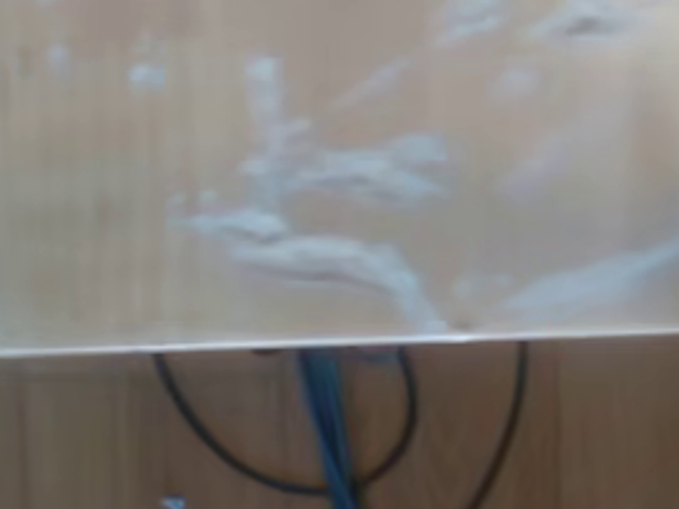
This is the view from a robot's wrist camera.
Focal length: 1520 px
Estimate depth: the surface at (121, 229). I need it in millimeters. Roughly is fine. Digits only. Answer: 332
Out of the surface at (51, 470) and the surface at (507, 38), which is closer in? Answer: surface at (507, 38)
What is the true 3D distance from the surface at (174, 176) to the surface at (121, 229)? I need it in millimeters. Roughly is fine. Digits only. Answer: 16
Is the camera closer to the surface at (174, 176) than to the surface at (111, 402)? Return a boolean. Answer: True
